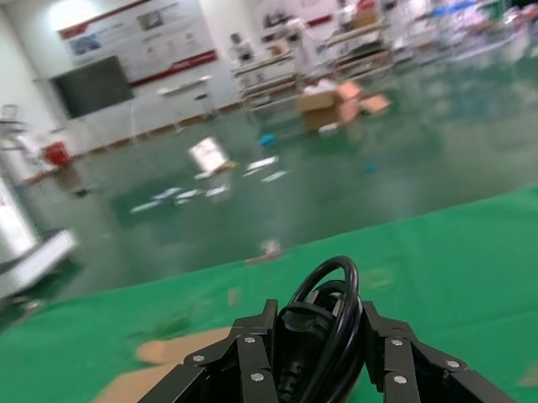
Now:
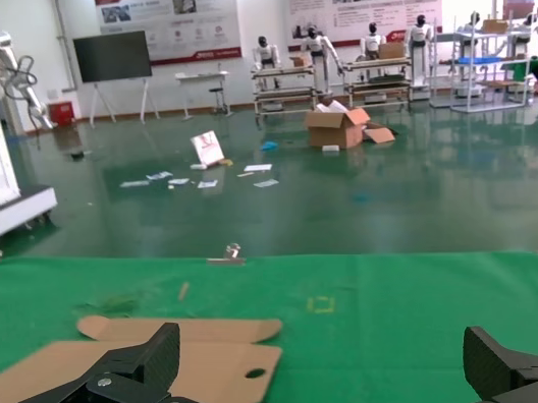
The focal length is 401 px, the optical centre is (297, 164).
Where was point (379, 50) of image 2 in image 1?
[353, 20]
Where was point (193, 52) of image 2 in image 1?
[169, 65]
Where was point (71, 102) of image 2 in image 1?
[62, 141]
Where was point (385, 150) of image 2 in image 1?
[382, 117]
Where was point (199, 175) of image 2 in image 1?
[205, 184]
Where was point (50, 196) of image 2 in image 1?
[66, 237]
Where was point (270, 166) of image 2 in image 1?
[273, 158]
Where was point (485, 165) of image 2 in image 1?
[483, 110]
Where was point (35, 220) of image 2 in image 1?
[57, 263]
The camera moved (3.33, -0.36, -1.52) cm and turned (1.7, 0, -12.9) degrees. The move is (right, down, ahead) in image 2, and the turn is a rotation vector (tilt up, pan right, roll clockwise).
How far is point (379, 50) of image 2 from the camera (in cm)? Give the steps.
Same point in image 1: (353, 20)
Lens distortion: small
Without the rotation = (353, 20) rotated by (-1.7, 0, 12.9) degrees = (382, 49)
Disparity in x = 382 - 379 = 3 px, too small to triangulate
Depth ≈ 654.5 cm
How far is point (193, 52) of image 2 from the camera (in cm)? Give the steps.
Same point in image 1: (169, 65)
Lens distortion: small
Without the rotation = (169, 65) rotated by (-1.7, 0, 12.9) degrees = (194, 52)
Disparity in x = 194 - 193 = 1 px, too small to triangulate
Depth ≈ 743.4 cm
